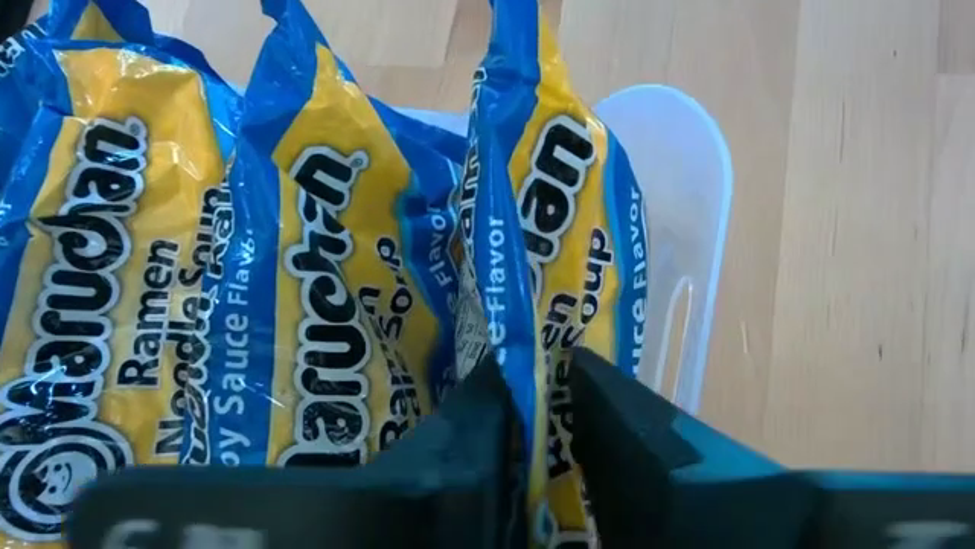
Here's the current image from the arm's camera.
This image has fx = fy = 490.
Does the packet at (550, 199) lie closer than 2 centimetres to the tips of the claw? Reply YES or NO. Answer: NO
